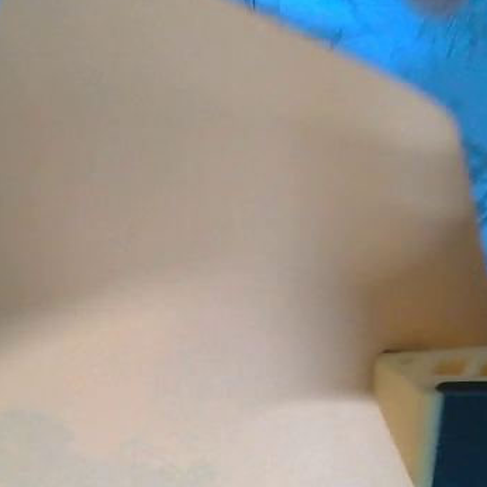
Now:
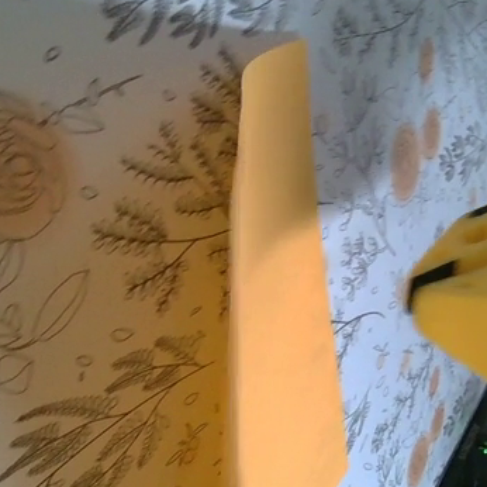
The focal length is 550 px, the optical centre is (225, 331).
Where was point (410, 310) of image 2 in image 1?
moved
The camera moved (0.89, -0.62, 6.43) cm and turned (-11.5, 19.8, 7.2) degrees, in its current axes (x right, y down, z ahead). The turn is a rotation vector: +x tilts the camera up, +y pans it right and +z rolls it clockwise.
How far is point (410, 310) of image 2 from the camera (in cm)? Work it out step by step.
In image 1: it moved, so can't triangulate
Depth ≈ 17.0 cm
